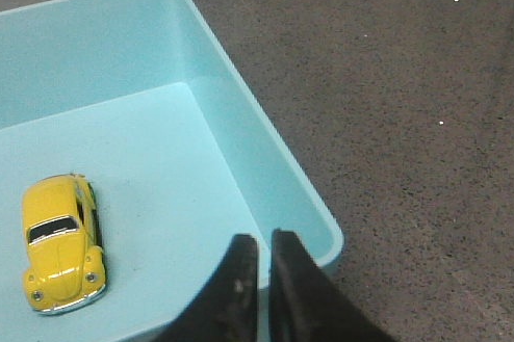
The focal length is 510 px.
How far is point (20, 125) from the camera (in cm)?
45.6
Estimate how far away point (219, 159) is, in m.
0.41
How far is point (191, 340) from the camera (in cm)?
6.9
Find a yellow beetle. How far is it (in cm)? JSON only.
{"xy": [61, 258], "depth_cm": 30.6}
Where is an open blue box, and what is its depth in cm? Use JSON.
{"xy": [271, 186], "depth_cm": 28.9}
